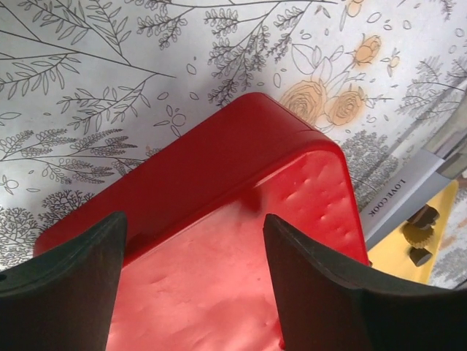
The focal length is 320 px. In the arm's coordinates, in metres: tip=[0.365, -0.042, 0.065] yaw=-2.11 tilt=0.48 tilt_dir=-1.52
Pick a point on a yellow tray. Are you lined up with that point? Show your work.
Yellow tray: pixel (390, 259)
Spot straight below the gripper: (196, 218)
Error right in the picture ≈ 0.287 m
Error up in the picture ≈ -0.215 m
Picture right, in the arm's axes = (cos(yaw), sin(yaw)) = (cos(-2.11), sin(-2.11)) = (-0.513, -0.858)
Picture up, in the arm's axes = (-sin(yaw), cos(yaw)) = (0.858, -0.513)
Move = error right × picture right + error up × picture up = 0.287 × (-0.513, -0.858) + (-0.215) × (0.858, -0.513) = (-0.332, -0.136) m
Goal = tip + move = (0.365, -0.042) + (-0.332, -0.136) = (0.033, -0.178) m
Distance to move = √((-0.332)² + (-0.136)²) = 0.359 m
Lined up (within 0.02 m)? 0.359 ≥ 0.02, so no
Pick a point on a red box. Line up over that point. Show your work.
Red box: pixel (252, 166)
Spot straight below the gripper: (196, 218)
Error right in the picture ≈ 0.026 m
Error up in the picture ≈ 0.024 m
Picture right, in the arm's axes = (cos(yaw), sin(yaw)) = (cos(-2.11), sin(-2.11)) = (-0.513, -0.858)
Picture up, in the arm's axes = (-sin(yaw), cos(yaw)) = (0.858, -0.513)
Move = error right × picture right + error up × picture up = 0.026 × (-0.513, -0.858) + 0.024 × (0.858, -0.513) = (0.007, -0.035) m
Goal = tip + move = (0.365, -0.042) + (0.007, -0.035) = (0.372, -0.077) m
Distance to move = √(0.007² + (-0.035)²) = 0.036 m
Lined up already (within 0.02 m)? 0.036 ≥ 0.02, so no
